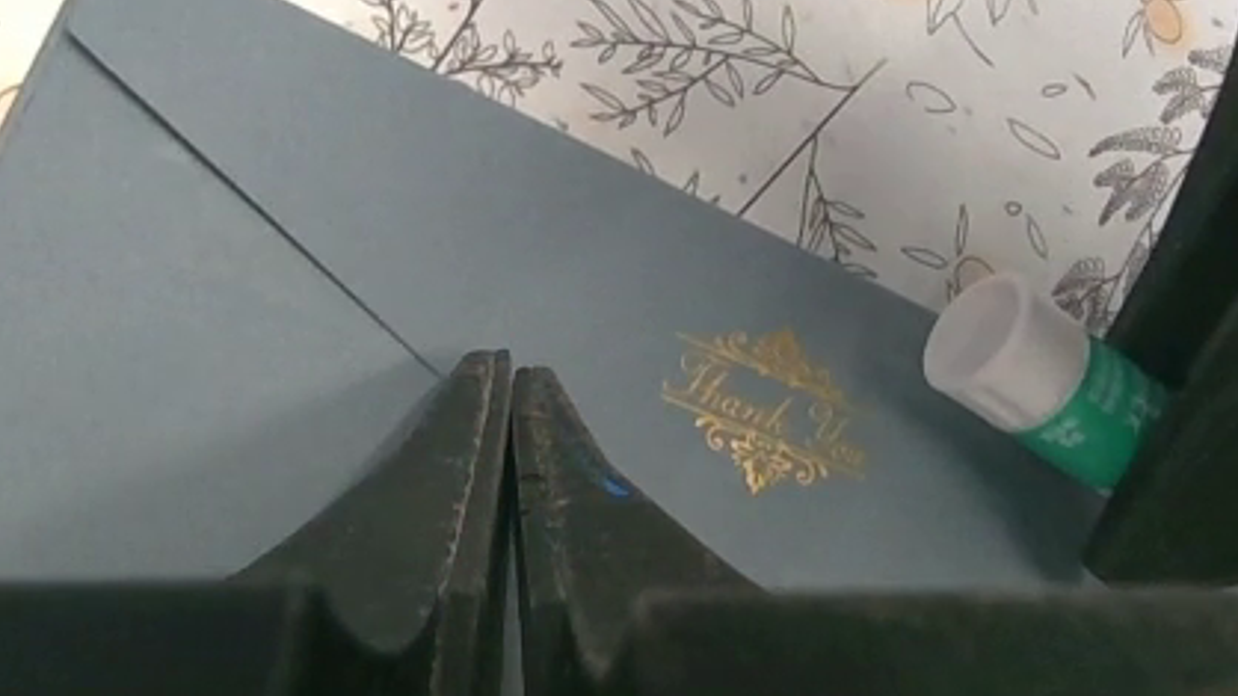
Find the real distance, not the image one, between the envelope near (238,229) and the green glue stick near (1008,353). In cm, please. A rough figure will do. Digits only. 11
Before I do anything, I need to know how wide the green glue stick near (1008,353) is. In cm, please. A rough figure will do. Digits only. 2
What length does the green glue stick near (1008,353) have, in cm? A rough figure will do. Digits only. 3
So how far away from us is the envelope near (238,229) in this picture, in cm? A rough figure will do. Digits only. 14
